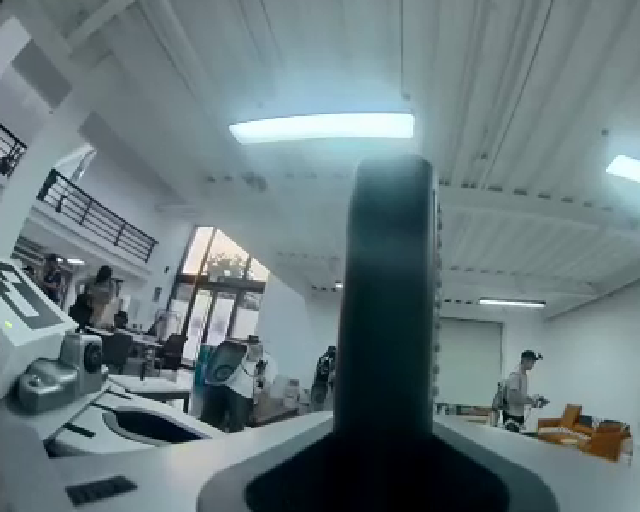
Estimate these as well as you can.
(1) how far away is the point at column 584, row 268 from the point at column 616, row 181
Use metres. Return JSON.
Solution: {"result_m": 1.99}
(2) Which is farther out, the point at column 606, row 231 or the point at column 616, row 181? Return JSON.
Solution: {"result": "point at column 606, row 231"}
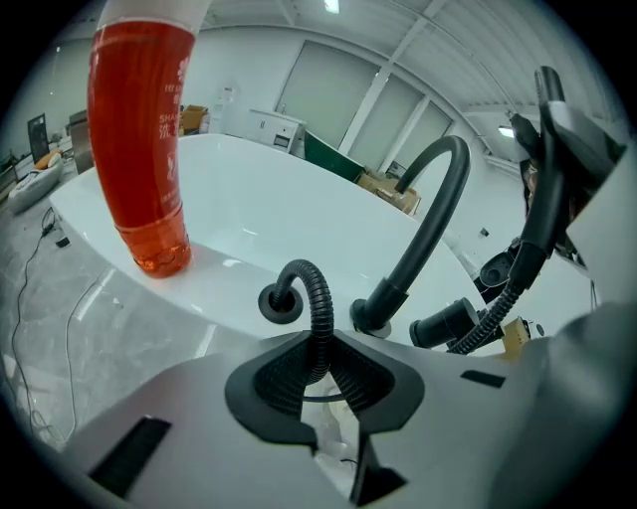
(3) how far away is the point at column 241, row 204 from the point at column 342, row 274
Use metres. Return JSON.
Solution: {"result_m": 0.68}
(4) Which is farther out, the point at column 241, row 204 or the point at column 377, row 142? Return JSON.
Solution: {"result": "point at column 377, row 142"}
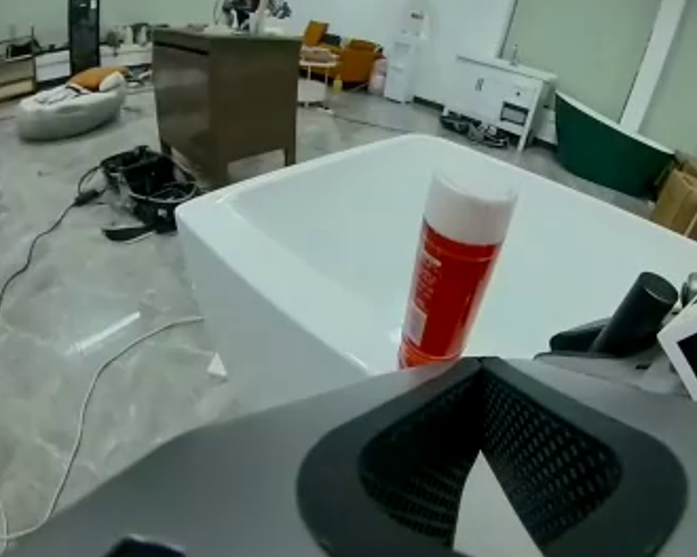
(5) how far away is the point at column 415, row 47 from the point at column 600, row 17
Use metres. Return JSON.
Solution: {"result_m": 2.18}
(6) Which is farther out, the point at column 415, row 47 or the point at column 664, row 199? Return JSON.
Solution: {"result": "point at column 415, row 47"}
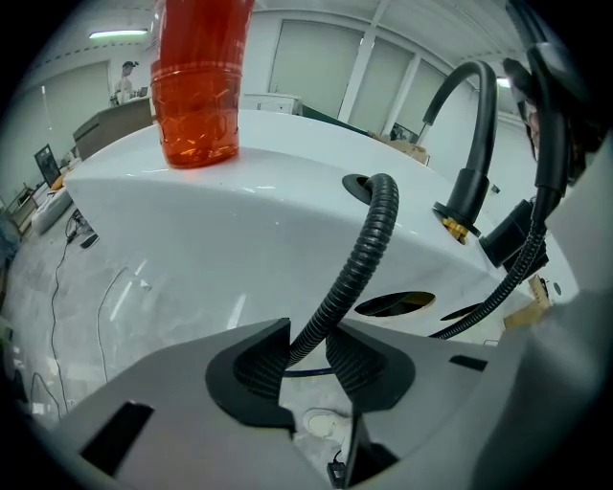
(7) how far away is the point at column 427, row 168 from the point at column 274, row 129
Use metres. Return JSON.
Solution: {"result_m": 0.79}
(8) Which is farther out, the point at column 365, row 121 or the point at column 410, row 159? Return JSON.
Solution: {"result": "point at column 365, row 121"}
